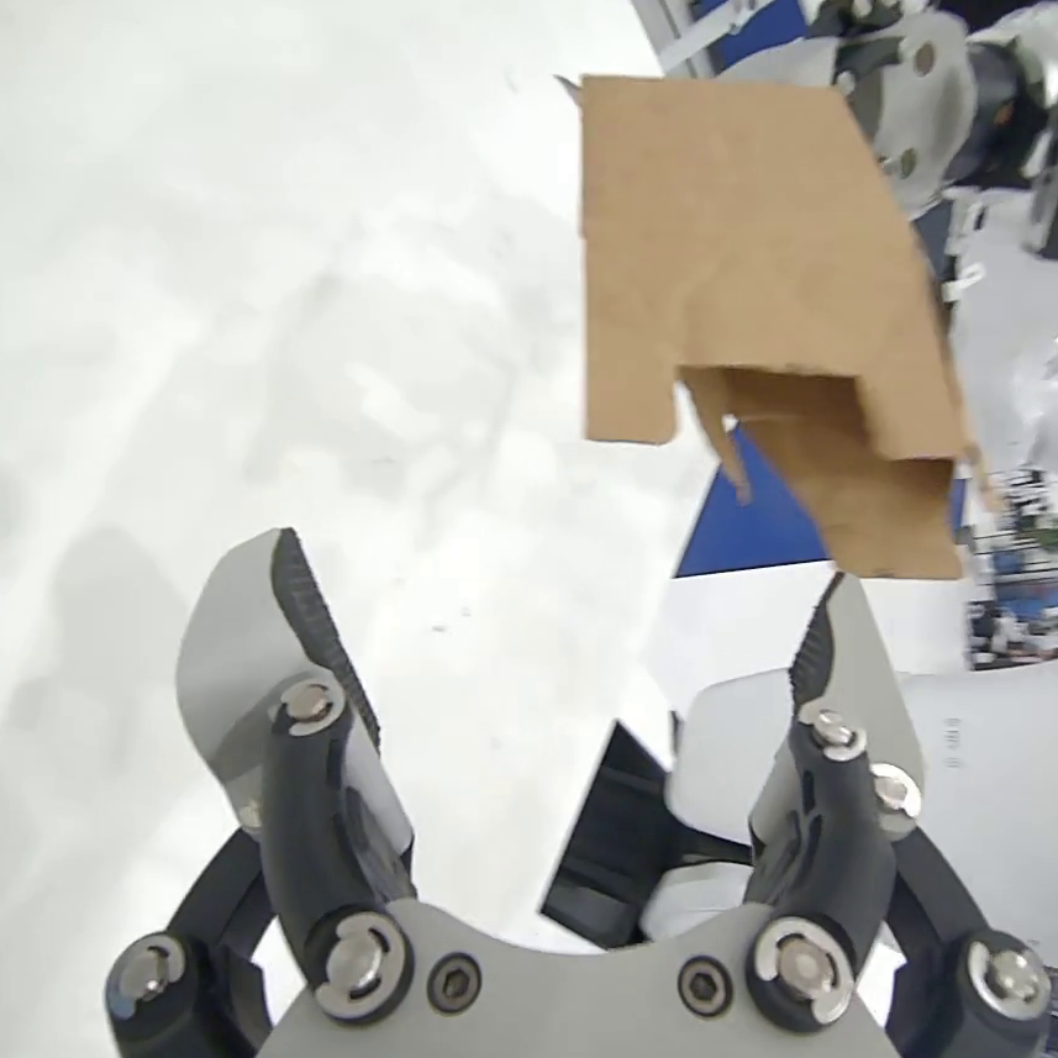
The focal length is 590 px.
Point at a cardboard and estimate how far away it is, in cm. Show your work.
Position in the image: (759, 270)
Endpoints: (586, 330), (941, 326)
Size in pixels = √((941 − 586)² + (330 − 326)²) = 355 px
Physical size ≈ 8.3 cm
Distance from the camera = focal length × physical size / size in pixels = 590 × 8.3 / 355 = 13.8 cm
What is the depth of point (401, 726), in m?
0.293
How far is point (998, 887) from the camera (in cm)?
36.7
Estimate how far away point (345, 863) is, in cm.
7.1
